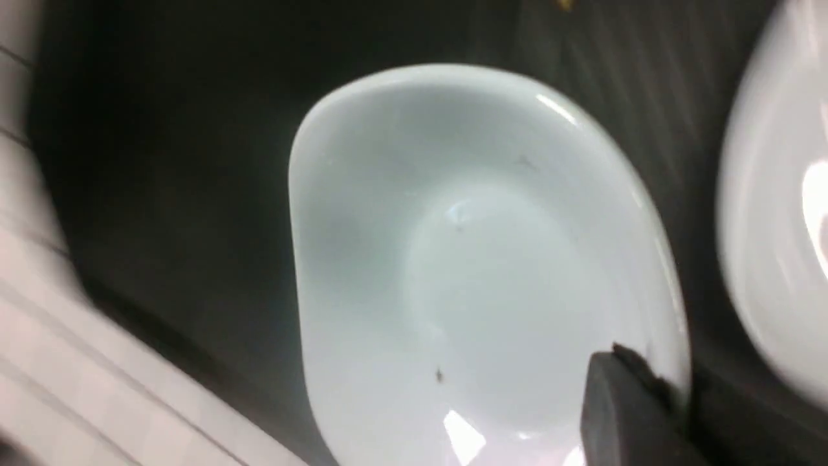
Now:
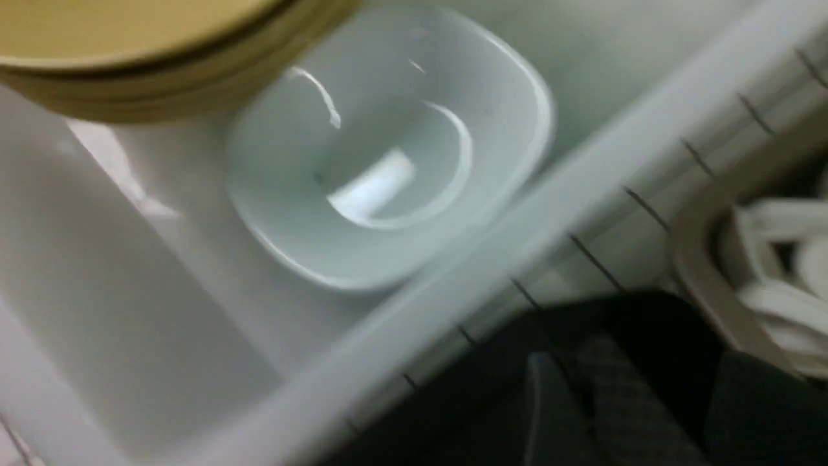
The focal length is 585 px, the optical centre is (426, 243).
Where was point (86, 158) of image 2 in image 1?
out of view
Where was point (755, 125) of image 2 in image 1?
out of view
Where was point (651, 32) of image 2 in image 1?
out of view
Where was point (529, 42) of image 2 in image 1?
out of view
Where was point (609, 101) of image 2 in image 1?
out of view
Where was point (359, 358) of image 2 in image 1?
out of view
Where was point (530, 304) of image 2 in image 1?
out of view
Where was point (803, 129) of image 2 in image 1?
out of view
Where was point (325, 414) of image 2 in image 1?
out of view
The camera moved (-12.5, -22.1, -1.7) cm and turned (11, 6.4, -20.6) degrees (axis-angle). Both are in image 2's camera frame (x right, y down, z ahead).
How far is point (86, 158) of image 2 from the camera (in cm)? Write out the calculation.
Same point in image 1: out of view, so can't triangulate
Depth by eye ≈ 37.2 cm
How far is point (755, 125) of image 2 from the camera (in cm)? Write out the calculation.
Same point in image 1: out of view, so can't triangulate
Depth by eye ≈ 33.7 cm
